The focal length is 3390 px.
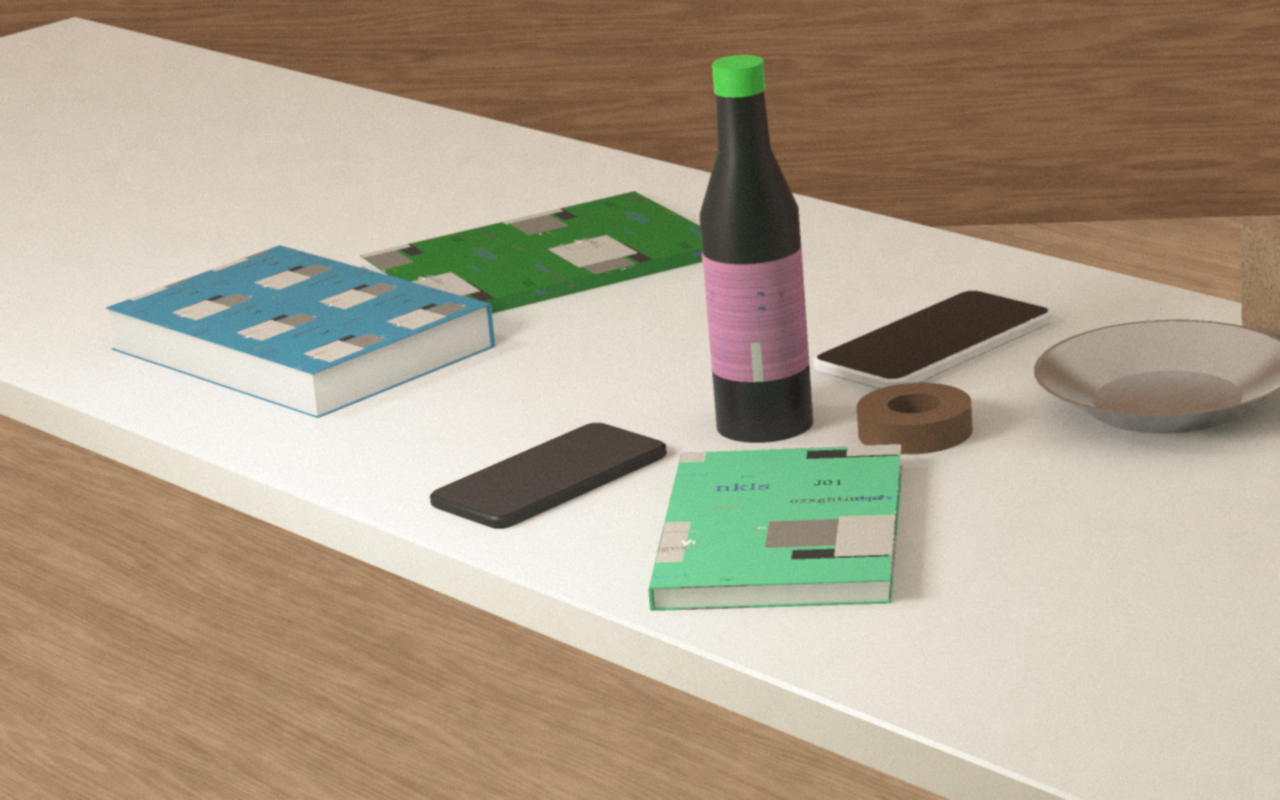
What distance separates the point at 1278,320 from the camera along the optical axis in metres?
2.103

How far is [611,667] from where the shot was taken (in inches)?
143.52

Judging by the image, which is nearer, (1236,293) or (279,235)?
(279,235)

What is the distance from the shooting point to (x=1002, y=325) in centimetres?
218.7

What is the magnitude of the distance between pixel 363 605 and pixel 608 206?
4.753ft

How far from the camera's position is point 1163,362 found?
2.105 meters

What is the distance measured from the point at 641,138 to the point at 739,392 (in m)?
2.919

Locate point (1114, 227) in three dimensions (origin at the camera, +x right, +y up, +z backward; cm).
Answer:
(68.1, 24.8, -485.8)

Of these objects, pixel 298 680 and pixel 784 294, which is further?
pixel 298 680

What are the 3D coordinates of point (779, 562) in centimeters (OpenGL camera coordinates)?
(7.6, -8.9, -185.4)

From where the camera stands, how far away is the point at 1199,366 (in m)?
2.096

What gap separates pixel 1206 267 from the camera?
183.80 inches

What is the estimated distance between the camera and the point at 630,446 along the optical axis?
204.6cm

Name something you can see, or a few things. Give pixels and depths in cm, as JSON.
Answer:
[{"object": "book", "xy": [301, 329], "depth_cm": 222.4}, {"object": "plate", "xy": [1163, 373], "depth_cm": 209.6}]

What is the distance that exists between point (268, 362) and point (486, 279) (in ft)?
0.739

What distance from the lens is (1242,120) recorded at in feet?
15.763

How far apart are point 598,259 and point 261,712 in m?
1.368

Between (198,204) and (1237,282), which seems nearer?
(198,204)
